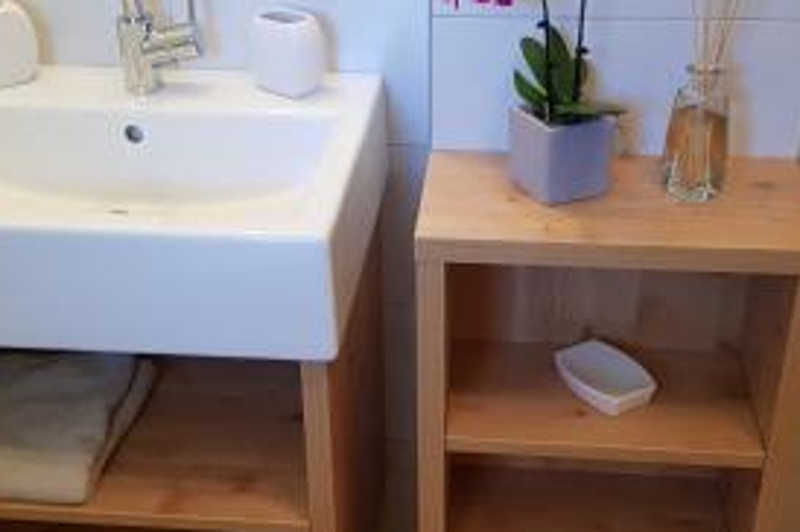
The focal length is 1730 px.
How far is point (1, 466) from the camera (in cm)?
205.1
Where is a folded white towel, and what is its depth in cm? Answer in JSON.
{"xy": [18, 428], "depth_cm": 210.4}
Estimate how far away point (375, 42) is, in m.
2.181
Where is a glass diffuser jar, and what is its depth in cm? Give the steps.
Location: (699, 135)
Edges: (690, 200), (708, 65)
Span in pixels = √((708 − 690)² + (200 − 65)²) = 136 px
Actual span ≈ 15.3 cm
Depth = focal length × actual span / span in pixels = 1730 × 15.3 / 136 = 194.6 cm
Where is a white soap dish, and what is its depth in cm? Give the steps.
Location: (605, 378)
Edges: (556, 355), (649, 399)
Span in pixels = √((649 − 556)² + (399 − 355)²) = 103 px
Actual span ≈ 12.6 cm
Depth = focal length × actual span / span in pixels = 1730 × 12.6 / 103 = 211.6 cm
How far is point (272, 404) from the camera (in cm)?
223.8
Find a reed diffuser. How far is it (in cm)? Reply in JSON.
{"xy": [708, 65], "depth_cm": 202.1}
